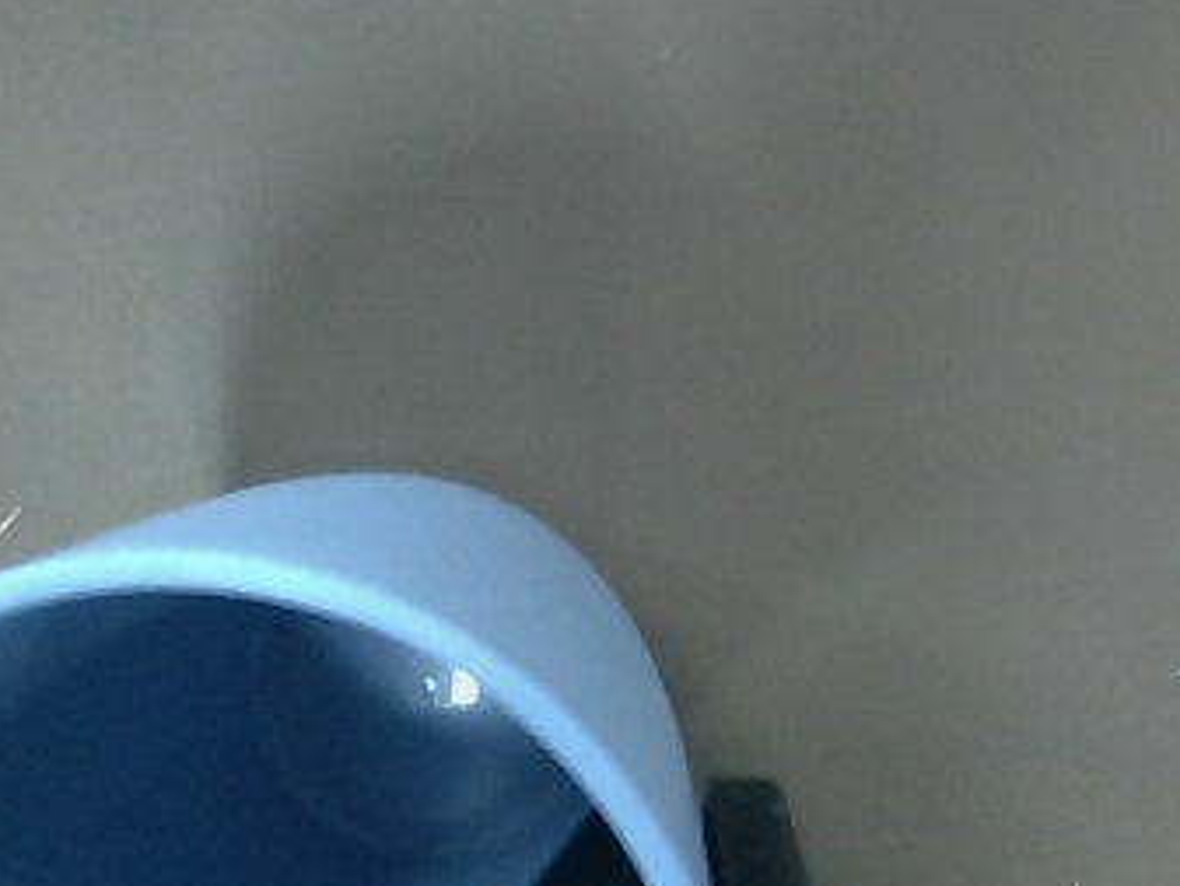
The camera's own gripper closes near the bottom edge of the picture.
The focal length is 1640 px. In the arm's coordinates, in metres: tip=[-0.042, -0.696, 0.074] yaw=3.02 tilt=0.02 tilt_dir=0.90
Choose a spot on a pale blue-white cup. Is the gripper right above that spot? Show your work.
Pale blue-white cup: pixel (264, 744)
Going straight down, the gripper lands at: (657, 705)
Error right in the image ≈ -0.053 m
Error up in the image ≈ -0.010 m
Image right, in the arm's axes = (cos(yaw), sin(yaw)) = (cos(3.02), sin(3.02)) = (-0.993, 0.121)
Image up, in the arm's axes = (-sin(yaw), cos(yaw)) = (-0.121, -0.993)
Move = error right × image right + error up × image up = -0.053 × (-0.993, 0.121) + (-0.010) × (-0.121, -0.993) = (0.054, 0.004) m
New position = tip + move = (-0.042, -0.696) + (0.054, 0.004) = (0.012, -0.692) m
Length of the move = √(0.054² + 0.004²) = 0.054 m
Lined up (within 0.02 m)? 0.054 ≥ 0.02, so no
